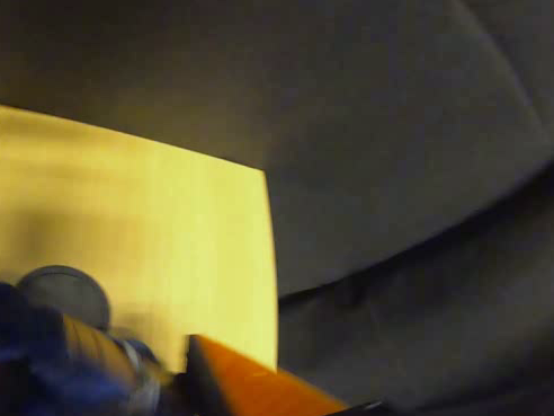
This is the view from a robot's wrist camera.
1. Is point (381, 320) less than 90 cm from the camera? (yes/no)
Yes
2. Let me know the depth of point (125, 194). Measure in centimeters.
25.1 cm
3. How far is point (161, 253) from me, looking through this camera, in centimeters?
24.9 cm
